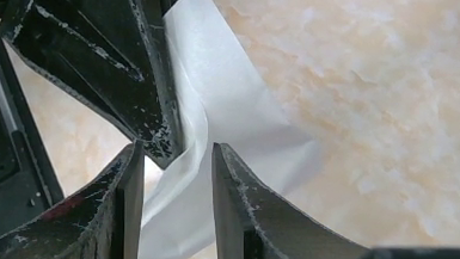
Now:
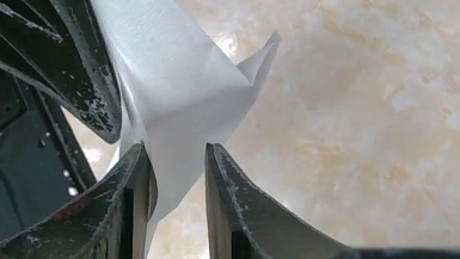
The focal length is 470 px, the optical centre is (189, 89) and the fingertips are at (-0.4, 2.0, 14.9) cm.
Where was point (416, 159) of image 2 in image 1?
[378, 237]
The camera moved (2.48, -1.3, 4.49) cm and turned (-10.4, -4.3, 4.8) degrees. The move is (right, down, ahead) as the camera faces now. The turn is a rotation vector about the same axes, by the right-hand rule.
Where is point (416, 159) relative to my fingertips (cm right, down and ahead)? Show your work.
Same point in image 1: (378, 237)
Lens distortion: small, but the parallax is too slight for a reliable depth
Depth by eye ≈ 33.9 cm
Right of the camera = (x − centre x) × depth ÷ focal length = (416 − 189) × 33.9 ÷ 470 = 16.4 cm
Down from the camera = (y − centre y) × depth ÷ focal length = (159 − 89) × 33.9 ÷ 470 = 5.0 cm
Offset = (right, down, depth) − fingertips = (16.4, 5.0, 33.9) − (-0.4, 2.0, 14.9) = (16.8, 3.0, 19.0) cm
Would the fingertips close on that exact spot? no
